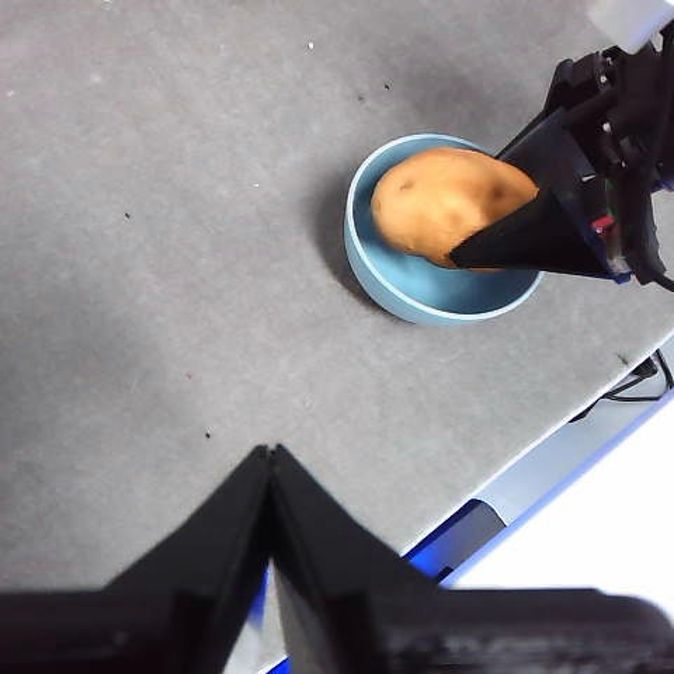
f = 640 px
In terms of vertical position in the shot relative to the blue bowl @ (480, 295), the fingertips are further down.
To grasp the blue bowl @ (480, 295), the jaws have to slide right.
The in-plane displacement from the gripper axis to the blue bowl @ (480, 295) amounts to 12.4 cm right and 3.8 cm down.
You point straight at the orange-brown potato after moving 8.9 cm right and 2.2 cm up.
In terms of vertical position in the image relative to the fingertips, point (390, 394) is further up.
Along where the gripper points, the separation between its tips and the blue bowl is 25.7 cm.
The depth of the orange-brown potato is 34.2 cm.
